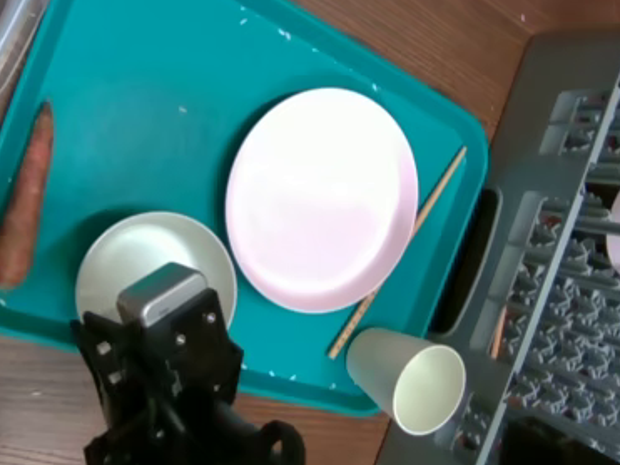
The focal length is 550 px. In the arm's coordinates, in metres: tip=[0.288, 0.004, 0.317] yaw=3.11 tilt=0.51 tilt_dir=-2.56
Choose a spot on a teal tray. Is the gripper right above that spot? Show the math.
Teal tray: at (176, 47)
Where the gripper would land: (52, 219)
Gap right in the picture: about 0.092 m
Gap up in the picture: about 0.124 m
Picture right, in the arm's axes = (cos(yaw), sin(yaw)) = (cos(3.11), sin(3.11)) = (-1.000, 0.032)
Picture up, in the arm's axes = (-sin(yaw), cos(yaw)) = (-0.032, -1.000)
Move = gap right * picture right + gap up * picture up = 0.092 * (-1.000, 0.032) + 0.124 * (-0.032, -1.000) = (-0.096, -0.121) m
Target = tip + move = (0.288, 0.004) + (-0.096, -0.121) = (0.192, -0.117) m
Distance to move = sqrt((-0.096)^2 + (-0.121)^2) = 0.154 m
Lined up (within 0.02 m)? 0.154 >= 0.02, so no
